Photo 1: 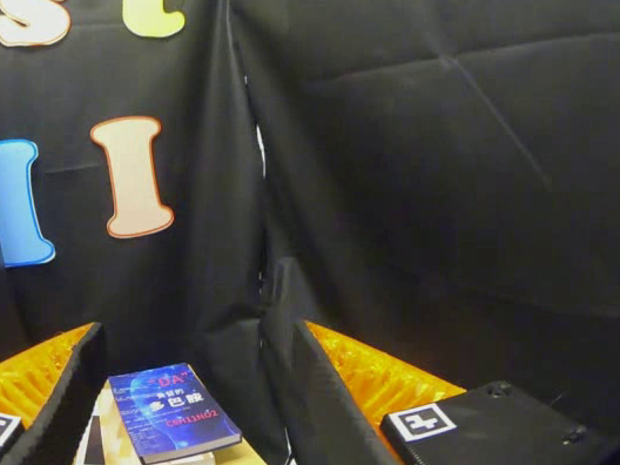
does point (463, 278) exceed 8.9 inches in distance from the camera yes
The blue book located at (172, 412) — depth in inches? 21.8 inches
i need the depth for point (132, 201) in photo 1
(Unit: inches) 31.3 inches
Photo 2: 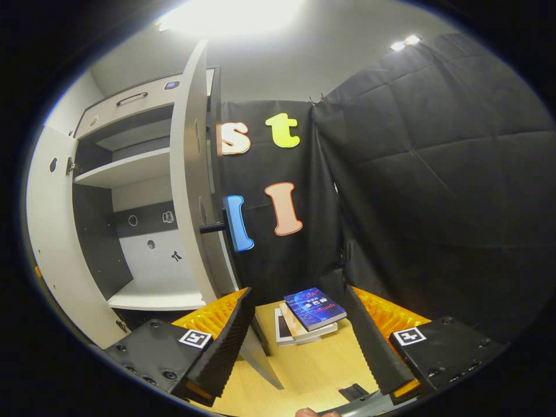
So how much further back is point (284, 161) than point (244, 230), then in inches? 5.6 inches
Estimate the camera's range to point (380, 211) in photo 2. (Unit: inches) 28.6 inches
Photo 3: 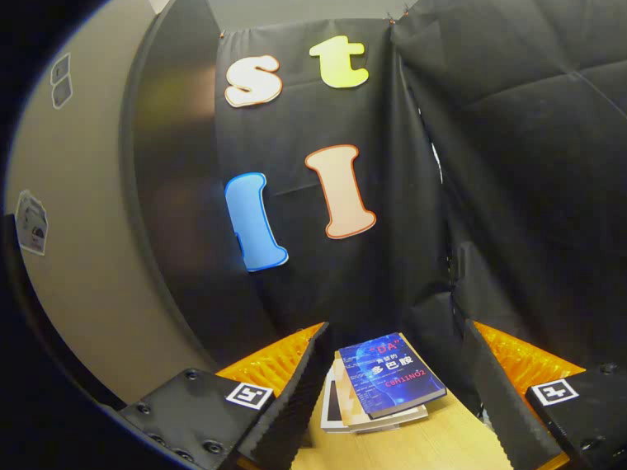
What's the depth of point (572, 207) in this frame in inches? 11.5 inches
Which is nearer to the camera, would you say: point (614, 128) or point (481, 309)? point (614, 128)
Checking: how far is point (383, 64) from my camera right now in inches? 29.6 inches
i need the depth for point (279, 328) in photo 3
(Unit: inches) 32.9 inches
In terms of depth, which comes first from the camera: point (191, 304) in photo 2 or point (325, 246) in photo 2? point (191, 304) in photo 2
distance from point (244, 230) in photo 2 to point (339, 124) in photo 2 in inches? 31.5 inches
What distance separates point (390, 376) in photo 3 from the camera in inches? 18.8 inches
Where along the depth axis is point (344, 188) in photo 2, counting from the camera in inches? 36.8 inches
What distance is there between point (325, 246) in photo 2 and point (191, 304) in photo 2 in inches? 32.4 inches
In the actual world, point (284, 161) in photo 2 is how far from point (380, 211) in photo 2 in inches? 23.9 inches
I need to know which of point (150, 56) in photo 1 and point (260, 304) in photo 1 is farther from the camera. point (260, 304) in photo 1
